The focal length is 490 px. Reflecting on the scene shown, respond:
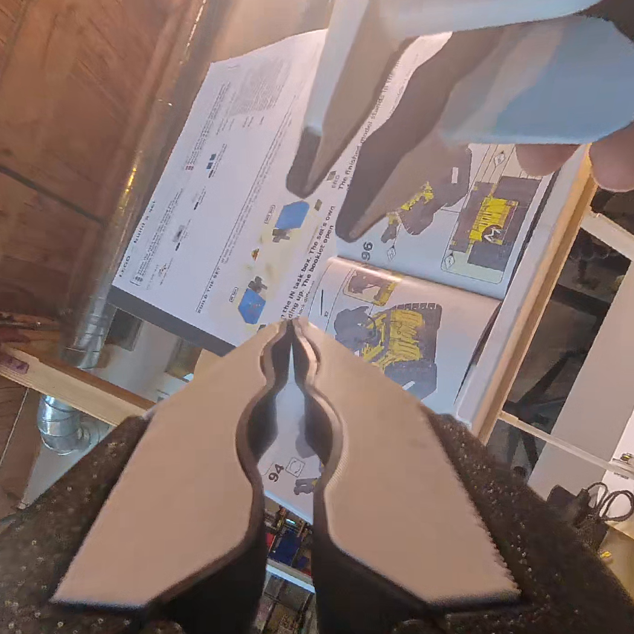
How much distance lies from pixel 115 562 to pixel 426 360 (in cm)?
25.7

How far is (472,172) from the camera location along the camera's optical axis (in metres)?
0.325

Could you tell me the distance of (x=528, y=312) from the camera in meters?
0.295

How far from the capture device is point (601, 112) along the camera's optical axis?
0.416 feet

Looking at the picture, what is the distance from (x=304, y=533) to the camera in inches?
174.58

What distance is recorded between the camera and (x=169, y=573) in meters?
0.063

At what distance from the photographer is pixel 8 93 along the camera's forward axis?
9.497 feet

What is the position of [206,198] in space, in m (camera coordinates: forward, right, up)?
(0.491, -0.109, 0.111)

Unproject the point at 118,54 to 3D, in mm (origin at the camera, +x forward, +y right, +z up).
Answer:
(3667, -1415, 1826)

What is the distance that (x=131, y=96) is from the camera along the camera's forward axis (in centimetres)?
396.4

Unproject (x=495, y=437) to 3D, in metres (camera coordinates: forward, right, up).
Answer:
(2.396, 0.890, -0.617)

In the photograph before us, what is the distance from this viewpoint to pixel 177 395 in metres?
0.101

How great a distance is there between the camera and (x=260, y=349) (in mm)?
117
